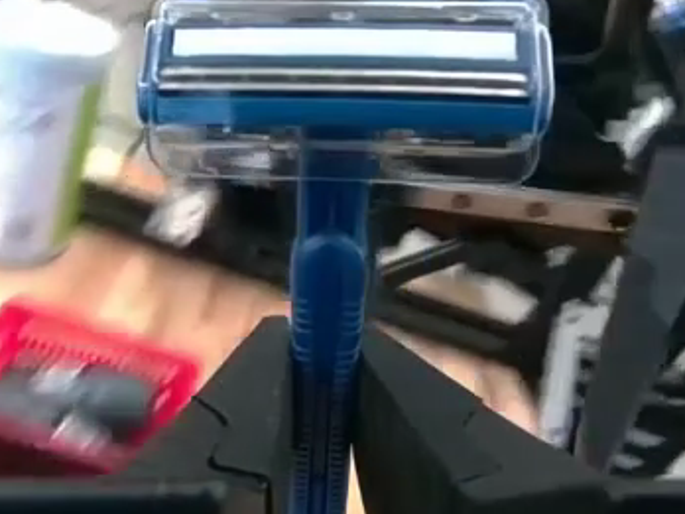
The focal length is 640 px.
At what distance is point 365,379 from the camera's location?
0.293ft

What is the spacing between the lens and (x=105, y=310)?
60.7 cm

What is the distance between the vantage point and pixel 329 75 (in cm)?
7.8

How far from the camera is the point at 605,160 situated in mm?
182

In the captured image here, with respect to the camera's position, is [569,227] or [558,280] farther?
[558,280]

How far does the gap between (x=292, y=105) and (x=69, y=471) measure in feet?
1.237

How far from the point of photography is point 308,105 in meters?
0.079

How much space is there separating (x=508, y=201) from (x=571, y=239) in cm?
2.1

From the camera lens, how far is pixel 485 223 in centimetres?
19.6

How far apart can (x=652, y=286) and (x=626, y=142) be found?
0.051 metres

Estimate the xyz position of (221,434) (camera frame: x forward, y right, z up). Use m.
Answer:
(0.066, -0.013, -0.019)

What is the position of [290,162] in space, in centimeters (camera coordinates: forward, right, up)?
(8.4, -0.7, 1.3)

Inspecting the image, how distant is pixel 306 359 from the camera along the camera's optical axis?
0.091 m

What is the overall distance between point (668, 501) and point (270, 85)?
0.059m

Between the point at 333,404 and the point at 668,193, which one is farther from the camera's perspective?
the point at 668,193

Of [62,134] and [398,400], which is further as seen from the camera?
[62,134]

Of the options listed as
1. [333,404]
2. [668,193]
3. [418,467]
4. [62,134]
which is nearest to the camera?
[418,467]

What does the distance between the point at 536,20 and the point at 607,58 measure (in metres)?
0.108

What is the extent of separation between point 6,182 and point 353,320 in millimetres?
564

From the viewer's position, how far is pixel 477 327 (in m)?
0.846

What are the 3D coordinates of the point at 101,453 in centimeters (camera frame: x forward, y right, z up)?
(40.6, -15.9, -13.0)

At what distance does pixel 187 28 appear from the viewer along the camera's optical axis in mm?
79

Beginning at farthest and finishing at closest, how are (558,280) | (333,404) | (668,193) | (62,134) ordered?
1. (558,280)
2. (62,134)
3. (668,193)
4. (333,404)
